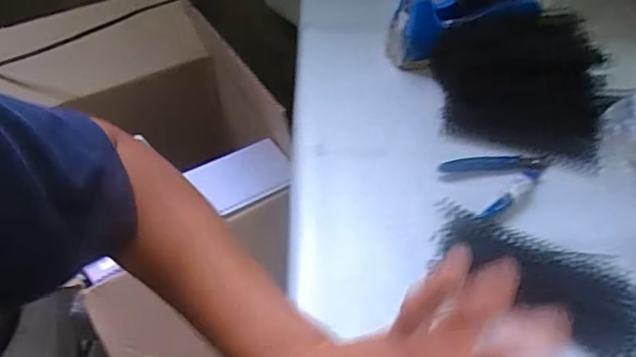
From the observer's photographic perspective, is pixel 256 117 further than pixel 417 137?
Yes

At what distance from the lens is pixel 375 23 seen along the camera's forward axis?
0.70 meters

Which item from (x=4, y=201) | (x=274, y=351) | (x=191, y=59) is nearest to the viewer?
(x=4, y=201)

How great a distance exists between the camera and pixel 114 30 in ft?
2.25

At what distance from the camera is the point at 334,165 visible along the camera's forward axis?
0.53 metres

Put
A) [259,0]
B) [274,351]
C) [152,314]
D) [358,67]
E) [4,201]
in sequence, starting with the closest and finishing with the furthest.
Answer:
1. [4,201]
2. [274,351]
3. [152,314]
4. [358,67]
5. [259,0]

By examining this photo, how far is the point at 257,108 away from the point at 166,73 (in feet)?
0.47

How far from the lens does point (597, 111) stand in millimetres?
587

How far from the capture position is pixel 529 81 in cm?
59.0

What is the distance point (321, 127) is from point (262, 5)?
562 mm

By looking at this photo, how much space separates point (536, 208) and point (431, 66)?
0.20m

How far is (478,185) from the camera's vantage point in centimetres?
52.0

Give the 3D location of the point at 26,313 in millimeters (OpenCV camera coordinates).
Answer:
(-638, 296, 1127)

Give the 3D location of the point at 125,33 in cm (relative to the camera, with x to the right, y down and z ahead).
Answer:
(-25.7, -19.3, 69.2)

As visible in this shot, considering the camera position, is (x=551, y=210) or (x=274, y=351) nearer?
(x=274, y=351)

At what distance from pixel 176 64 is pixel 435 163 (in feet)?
1.35

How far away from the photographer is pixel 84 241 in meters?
0.29

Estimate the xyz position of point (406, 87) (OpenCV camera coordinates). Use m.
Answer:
(0.098, -0.102, 0.612)

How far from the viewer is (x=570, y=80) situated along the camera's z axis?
58.8 centimetres

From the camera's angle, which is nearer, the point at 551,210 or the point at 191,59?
the point at 551,210

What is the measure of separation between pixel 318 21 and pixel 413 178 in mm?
288

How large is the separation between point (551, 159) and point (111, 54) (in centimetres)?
56.5

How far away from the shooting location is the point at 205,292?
0.31m
